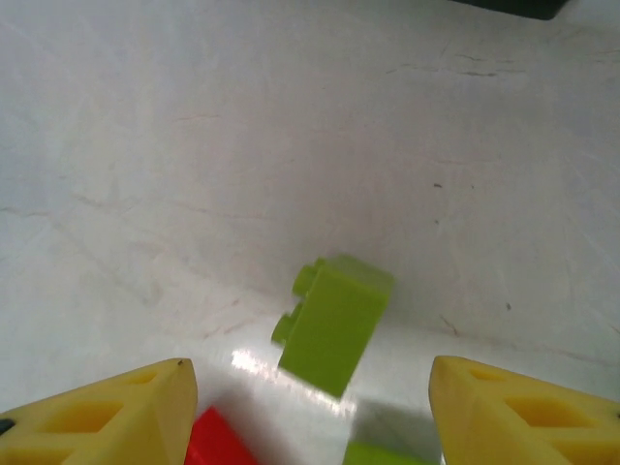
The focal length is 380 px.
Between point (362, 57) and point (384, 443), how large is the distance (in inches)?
5.06

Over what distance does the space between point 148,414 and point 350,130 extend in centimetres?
9.8

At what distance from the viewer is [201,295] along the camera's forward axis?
14.3cm

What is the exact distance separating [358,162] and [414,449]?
0.097m

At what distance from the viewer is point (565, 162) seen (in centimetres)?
11.0

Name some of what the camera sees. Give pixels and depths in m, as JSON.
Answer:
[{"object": "red brick", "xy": [218, 441], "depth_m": 0.131}, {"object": "lime green brick", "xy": [331, 323], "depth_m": 0.098}]

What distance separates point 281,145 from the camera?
0.132 metres

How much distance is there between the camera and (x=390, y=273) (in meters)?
0.125

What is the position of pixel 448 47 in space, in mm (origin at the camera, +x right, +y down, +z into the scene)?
(44, -57, 116)

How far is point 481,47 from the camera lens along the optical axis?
0.372ft

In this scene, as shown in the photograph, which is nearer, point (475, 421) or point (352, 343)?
point (475, 421)

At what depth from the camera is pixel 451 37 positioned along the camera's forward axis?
0.115 meters

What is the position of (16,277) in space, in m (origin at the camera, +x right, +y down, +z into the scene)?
(-0.128, 0.019, 0.167)

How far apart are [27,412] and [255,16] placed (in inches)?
5.07

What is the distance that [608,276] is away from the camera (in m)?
0.108

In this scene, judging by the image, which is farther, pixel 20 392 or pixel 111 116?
pixel 20 392

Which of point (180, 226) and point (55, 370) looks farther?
point (55, 370)

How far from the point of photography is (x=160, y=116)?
14.3 centimetres
